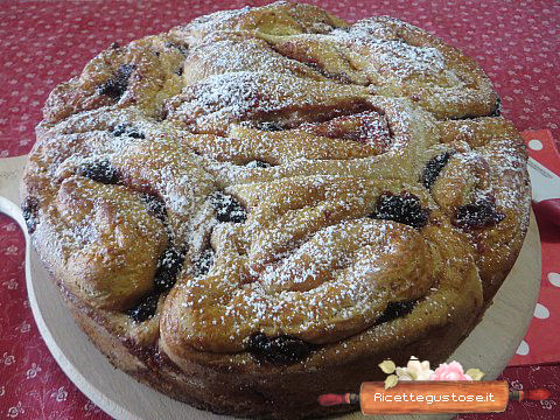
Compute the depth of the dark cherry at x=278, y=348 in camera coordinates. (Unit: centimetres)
From the viewpoint of this photo, the dark cherry at x=278, y=348 is 39.4 centimetres away.

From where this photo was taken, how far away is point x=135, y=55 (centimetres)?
Seen from the camera, point x=135, y=55 lies at a depth of 53.4 centimetres.

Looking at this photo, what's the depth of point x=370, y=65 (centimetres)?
Looking through the camera, point x=370, y=65 is about 53.2 centimetres away.

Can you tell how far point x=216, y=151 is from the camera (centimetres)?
The distance between the lens and point x=216, y=151 is 45.9 centimetres.

